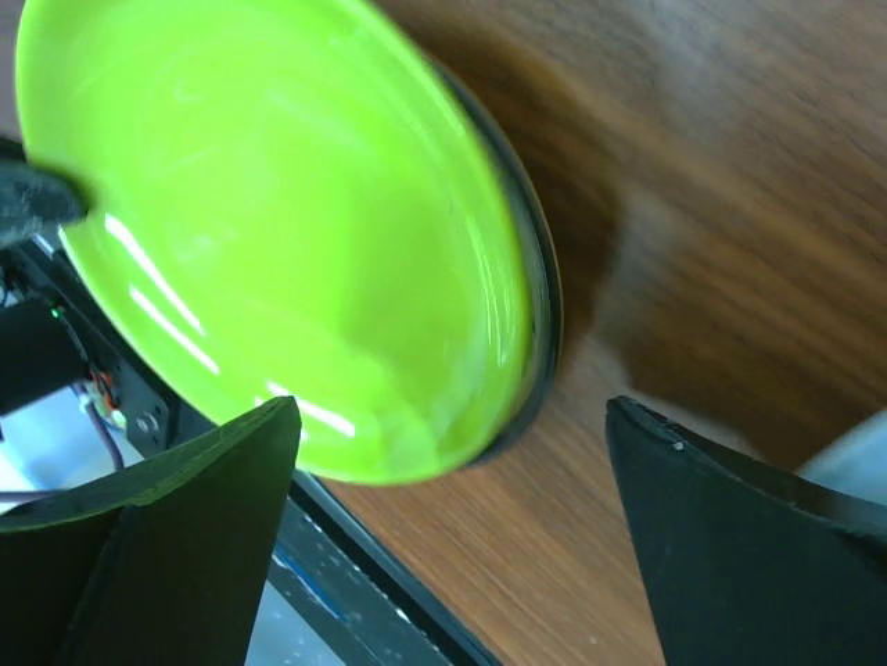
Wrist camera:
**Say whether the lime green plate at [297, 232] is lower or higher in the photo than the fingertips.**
The lime green plate at [297, 232] is higher in the photo.

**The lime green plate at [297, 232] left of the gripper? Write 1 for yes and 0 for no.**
1

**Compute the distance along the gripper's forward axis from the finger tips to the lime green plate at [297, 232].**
Around 42mm to go.

